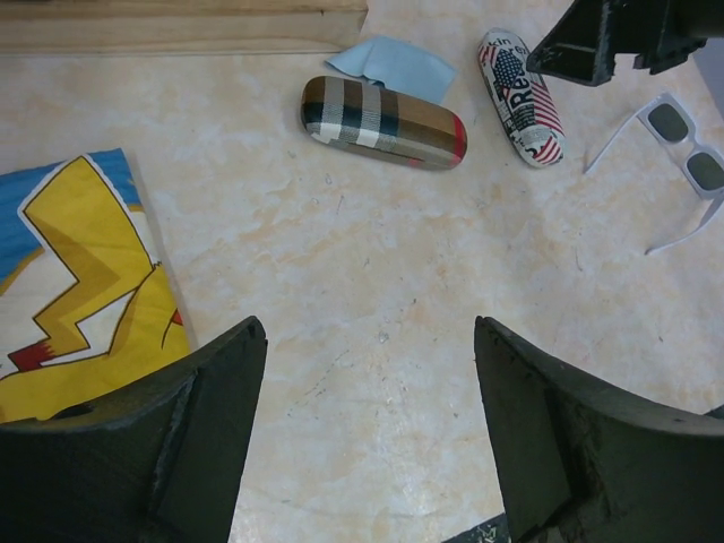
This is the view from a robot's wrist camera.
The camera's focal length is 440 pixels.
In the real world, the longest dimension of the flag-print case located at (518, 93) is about sixteen centimetres.
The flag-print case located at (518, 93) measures five centimetres across.
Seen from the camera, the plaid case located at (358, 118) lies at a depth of thirty-seven centimetres.
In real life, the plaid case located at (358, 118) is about fifteen centimetres long.
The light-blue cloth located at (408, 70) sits forty-four centimetres from the camera.
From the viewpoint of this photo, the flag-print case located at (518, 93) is forty-five centimetres away.
